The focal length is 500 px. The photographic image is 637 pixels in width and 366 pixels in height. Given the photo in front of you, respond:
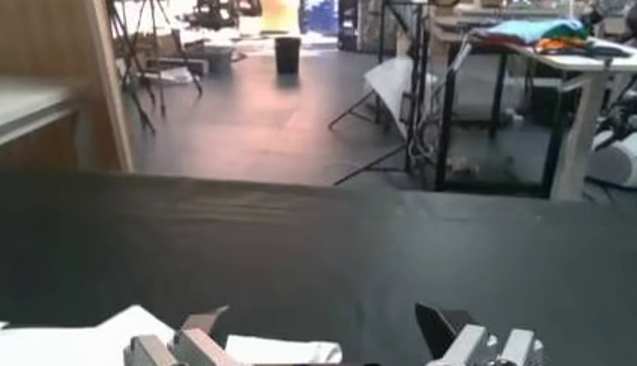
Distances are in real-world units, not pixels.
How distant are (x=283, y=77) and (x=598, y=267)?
470.5 cm

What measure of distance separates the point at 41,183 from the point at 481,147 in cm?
283.4

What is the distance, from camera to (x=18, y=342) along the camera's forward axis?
356 mm

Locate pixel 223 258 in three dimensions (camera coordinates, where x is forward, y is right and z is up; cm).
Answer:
(46.7, -9.1, -7.2)

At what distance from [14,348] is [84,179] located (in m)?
0.321

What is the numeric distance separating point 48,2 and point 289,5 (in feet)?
16.962

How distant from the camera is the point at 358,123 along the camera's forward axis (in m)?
3.585

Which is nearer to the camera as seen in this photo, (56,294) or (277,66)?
(56,294)

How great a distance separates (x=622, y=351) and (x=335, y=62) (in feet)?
18.179

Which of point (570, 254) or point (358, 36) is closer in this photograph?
point (570, 254)

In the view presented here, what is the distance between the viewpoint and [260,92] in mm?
4419

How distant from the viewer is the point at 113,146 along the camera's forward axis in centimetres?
119.6

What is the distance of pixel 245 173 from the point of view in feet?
9.105

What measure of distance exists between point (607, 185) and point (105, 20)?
2.437 m

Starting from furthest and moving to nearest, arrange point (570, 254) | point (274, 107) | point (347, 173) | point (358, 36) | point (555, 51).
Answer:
point (358, 36) > point (274, 107) > point (347, 173) > point (555, 51) > point (570, 254)

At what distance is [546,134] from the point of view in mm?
3305

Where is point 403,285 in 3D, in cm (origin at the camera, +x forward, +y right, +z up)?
(42.9, 7.3, -8.9)

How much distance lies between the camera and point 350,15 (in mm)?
6181

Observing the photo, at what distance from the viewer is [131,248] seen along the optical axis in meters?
0.483

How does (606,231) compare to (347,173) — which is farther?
(347,173)

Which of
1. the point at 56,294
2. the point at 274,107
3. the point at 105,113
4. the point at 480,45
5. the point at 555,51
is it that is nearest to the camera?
the point at 56,294

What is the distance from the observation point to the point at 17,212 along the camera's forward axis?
55.0cm

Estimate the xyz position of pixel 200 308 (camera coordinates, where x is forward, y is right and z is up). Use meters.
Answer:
(0.399, -0.097, -0.103)
